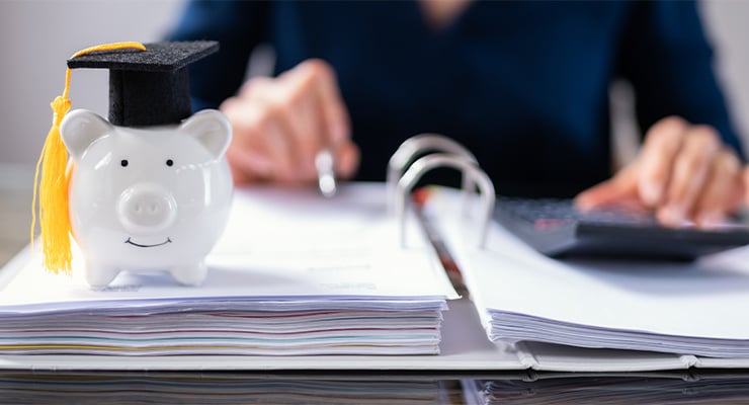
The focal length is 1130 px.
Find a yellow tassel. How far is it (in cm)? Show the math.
Location: (59, 180)
Edge pixels: (43, 265), (85, 49)
Size in the image = sqrt((85 - 43)^2 + (265 - 49)^2) = 220 px
Physical size: about 11.1 cm
Distance = focal length * physical size / size in the image = 1130 * 11.1 / 220 = 57.0 cm
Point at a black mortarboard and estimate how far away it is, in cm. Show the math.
Location: (148, 81)
Edge pixels: (68, 67), (218, 49)
Size in the image = sqrt((218 - 68)^2 + (67 - 49)^2) = 151 px
Physical size: about 7.6 cm
Distance = focal length * physical size / size in the image = 1130 * 7.6 / 151 = 56.9 cm
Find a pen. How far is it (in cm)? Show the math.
Location: (325, 172)
Edge pixels: (323, 149), (328, 196)
Size in the image = sqrt((328 - 323)^2 + (196 - 149)^2) = 47 px
Physical size: about 4.0 cm
Distance = focal length * physical size / size in the image = 1130 * 4.0 / 47 = 96.2 cm
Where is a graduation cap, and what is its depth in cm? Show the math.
Location: (130, 105)
Edge pixels: (30, 235), (168, 43)
Size in the image = sqrt((168 - 30)^2 + (235 - 43)^2) = 236 px
Physical size: about 11.9 cm
Distance = focal length * physical size / size in the image = 1130 * 11.9 / 236 = 57.0 cm
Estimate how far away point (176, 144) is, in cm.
56.9
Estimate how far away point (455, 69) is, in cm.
123.0
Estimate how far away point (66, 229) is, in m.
0.570
